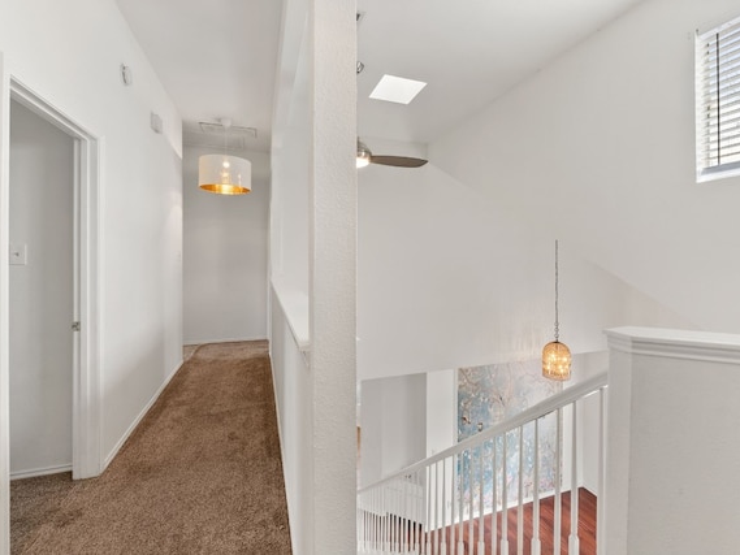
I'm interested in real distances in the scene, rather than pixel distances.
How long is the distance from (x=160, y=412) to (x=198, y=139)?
3.74 meters

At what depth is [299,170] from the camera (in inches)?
165

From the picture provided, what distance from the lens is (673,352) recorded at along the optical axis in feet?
3.15

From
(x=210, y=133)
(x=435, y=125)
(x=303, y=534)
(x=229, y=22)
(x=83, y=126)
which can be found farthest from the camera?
(x=210, y=133)

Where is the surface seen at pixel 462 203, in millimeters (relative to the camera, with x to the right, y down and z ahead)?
(1297, -1032, 5162)

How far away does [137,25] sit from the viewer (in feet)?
8.96

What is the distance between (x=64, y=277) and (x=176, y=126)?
2520 mm

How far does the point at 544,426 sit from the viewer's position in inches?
235

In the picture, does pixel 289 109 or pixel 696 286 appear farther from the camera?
pixel 289 109

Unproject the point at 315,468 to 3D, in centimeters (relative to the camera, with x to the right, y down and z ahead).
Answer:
(-14, 52, 102)

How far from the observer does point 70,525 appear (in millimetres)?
1829

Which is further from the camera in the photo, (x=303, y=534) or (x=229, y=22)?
(x=229, y=22)

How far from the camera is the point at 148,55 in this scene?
10.2 feet

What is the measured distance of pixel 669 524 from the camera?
0.97 metres

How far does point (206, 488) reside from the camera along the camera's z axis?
2.10m

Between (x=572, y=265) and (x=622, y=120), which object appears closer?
(x=622, y=120)

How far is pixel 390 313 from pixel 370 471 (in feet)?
9.02

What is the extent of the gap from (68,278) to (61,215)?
0.38 metres

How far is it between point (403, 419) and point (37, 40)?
5.67 m

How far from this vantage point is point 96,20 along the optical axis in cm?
225

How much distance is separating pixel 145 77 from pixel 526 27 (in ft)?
9.61

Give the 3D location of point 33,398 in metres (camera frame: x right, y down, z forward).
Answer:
(-1.95, 0.70, 2.29)

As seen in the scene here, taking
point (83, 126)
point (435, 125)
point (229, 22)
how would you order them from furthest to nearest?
point (435, 125)
point (229, 22)
point (83, 126)
